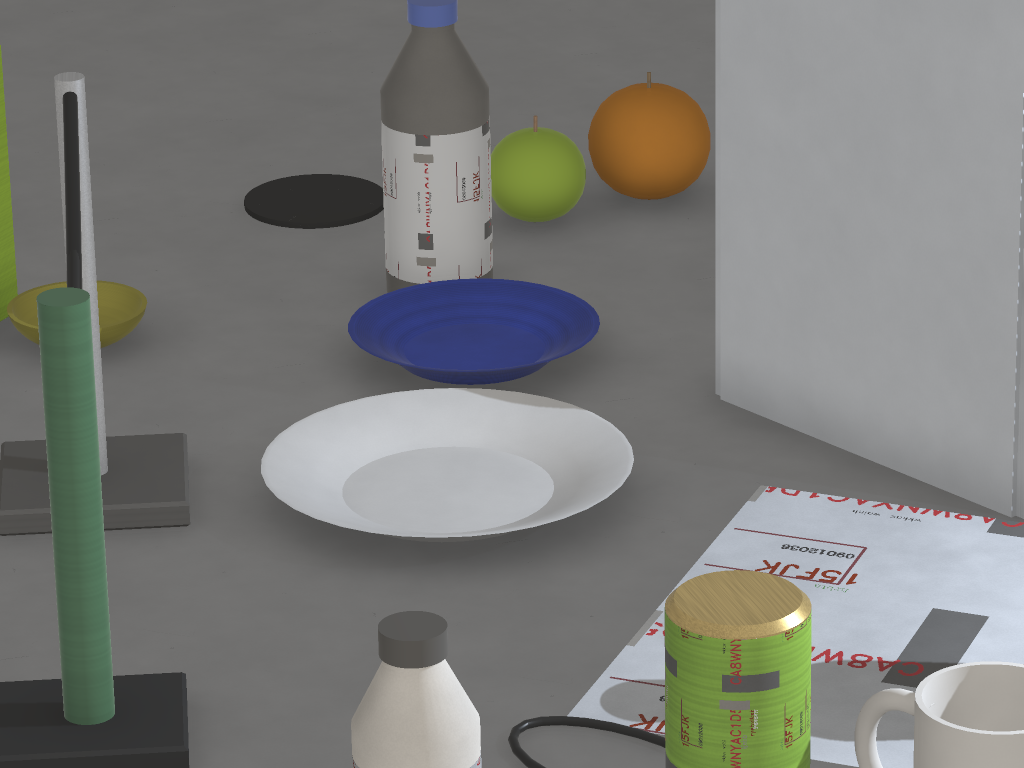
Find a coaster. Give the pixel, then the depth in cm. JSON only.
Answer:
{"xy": [314, 201], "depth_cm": 274.6}

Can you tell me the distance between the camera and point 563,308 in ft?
8.309

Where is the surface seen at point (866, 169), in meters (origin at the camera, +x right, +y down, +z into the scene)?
(0.191, -0.116, 2.295)

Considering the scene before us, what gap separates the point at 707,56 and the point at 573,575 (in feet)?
2.853

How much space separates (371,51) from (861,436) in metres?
0.796

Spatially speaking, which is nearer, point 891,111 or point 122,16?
point 891,111

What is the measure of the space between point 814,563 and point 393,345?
37.5 cm

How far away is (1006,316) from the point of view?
7.359ft

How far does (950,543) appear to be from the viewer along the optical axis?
7.387 feet

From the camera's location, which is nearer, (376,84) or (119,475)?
(119,475)

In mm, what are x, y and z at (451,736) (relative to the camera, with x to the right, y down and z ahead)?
(-26, 151, 1823)

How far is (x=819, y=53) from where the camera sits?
2299 mm

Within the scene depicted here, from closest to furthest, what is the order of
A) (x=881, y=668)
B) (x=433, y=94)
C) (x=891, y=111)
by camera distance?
(x=881, y=668)
(x=891, y=111)
(x=433, y=94)

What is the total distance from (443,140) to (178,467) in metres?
0.319

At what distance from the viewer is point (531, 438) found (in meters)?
2.369

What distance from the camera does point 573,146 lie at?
2700mm

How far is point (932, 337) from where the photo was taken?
7.516 feet

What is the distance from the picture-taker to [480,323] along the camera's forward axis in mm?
2545
